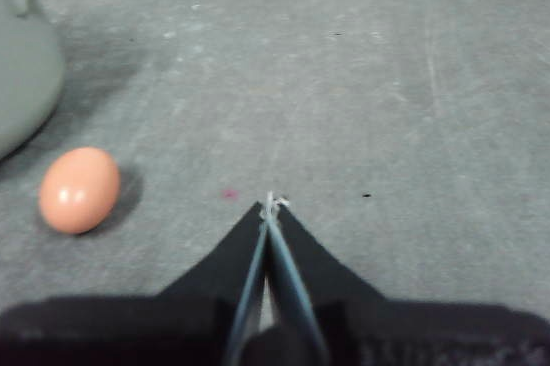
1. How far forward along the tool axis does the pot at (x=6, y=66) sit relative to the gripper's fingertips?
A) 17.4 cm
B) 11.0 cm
A)
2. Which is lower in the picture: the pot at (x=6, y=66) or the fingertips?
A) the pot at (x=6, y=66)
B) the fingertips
B)
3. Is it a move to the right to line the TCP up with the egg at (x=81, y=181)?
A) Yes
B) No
B)
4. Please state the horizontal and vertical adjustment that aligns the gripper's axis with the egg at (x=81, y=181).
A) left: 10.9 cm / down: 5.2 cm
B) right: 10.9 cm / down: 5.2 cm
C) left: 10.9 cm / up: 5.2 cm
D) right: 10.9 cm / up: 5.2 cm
A)
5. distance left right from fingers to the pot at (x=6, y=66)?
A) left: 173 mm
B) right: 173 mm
A)
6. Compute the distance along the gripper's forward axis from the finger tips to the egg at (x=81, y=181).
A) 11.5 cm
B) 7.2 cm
A)
